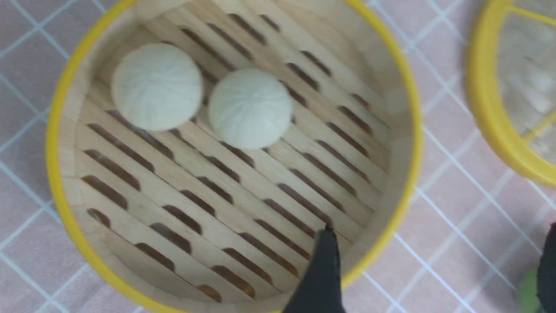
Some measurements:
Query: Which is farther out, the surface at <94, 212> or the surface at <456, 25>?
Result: the surface at <456, 25>
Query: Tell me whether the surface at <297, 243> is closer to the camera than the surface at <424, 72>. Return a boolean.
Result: True
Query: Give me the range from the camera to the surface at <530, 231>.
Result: Looks like 32.3 cm.
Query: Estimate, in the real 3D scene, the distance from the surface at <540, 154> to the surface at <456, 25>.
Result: The distance is about 12.1 cm.
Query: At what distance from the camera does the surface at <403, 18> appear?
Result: About 30.9 cm from the camera.
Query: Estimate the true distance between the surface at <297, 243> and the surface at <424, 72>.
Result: The distance is about 16.8 cm.
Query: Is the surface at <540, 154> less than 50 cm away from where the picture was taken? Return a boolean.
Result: True
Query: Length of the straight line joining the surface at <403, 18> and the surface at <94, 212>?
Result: It comes to 26.1 cm.
